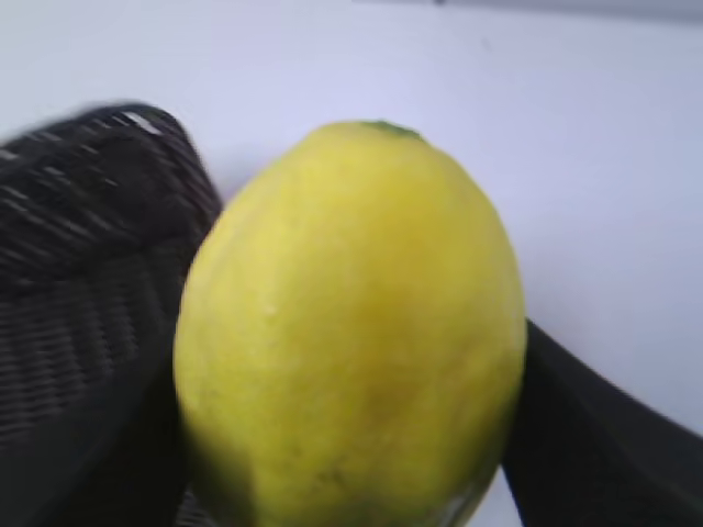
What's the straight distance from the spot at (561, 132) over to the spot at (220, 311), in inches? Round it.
about 10 inches
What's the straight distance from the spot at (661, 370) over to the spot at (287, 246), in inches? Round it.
about 10 inches
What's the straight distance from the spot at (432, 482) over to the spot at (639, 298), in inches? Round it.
about 9 inches
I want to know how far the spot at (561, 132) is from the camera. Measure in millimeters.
about 300 millimeters
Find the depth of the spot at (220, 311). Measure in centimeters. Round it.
about 8 centimeters
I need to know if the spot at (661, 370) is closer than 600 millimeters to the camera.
yep
